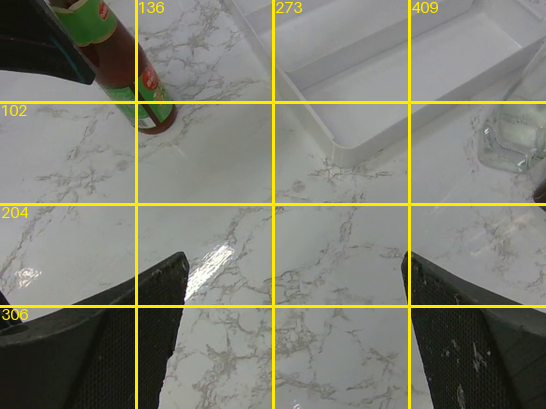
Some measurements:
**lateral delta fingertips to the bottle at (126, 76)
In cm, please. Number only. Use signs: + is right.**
-15.0

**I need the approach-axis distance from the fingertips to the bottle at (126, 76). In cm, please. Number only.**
22.4

